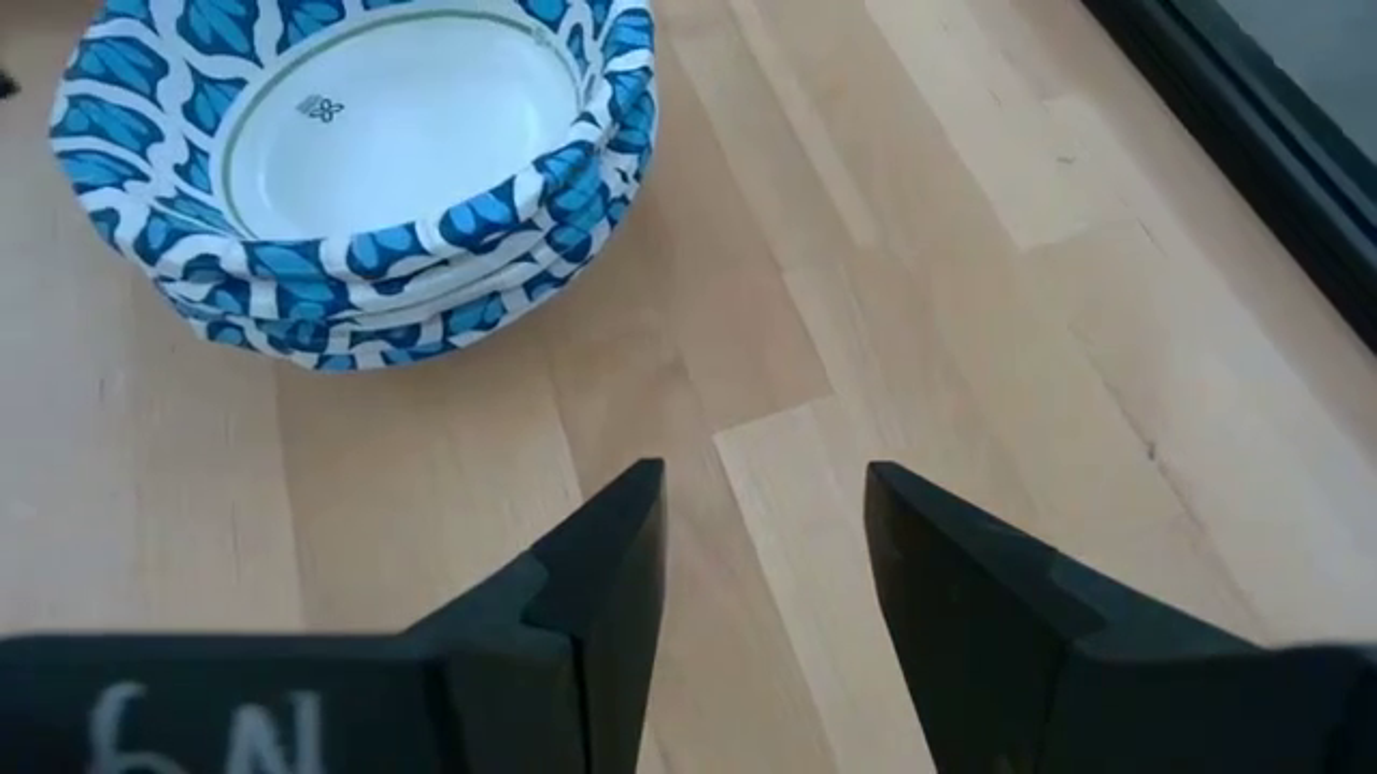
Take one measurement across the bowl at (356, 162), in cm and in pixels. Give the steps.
True size ≈ 15.0 cm
Edges: (74, 184), (637, 184)
Apparent size = 637 − 74 = 563 px
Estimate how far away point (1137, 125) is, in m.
0.28
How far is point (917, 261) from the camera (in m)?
0.25
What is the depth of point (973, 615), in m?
0.07
